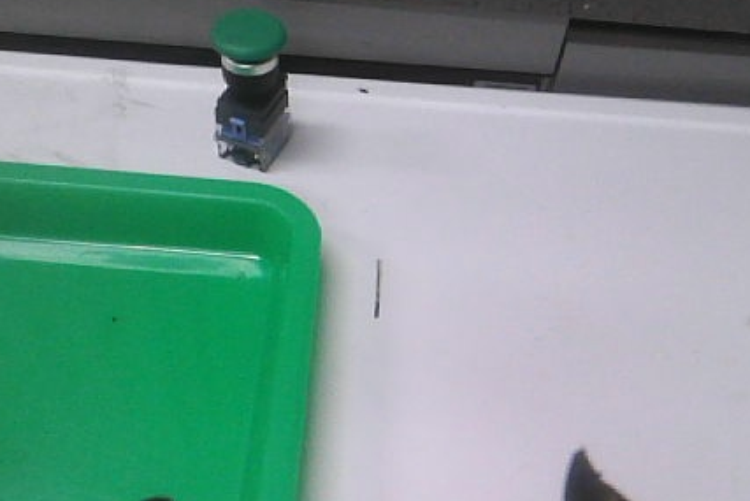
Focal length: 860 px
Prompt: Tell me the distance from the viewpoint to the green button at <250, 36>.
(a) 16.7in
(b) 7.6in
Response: (a)

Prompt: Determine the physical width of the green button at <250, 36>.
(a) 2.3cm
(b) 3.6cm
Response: (b)

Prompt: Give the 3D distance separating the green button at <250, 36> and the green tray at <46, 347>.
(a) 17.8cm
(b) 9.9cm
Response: (a)

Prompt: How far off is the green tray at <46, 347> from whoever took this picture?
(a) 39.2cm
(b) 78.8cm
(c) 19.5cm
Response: (a)

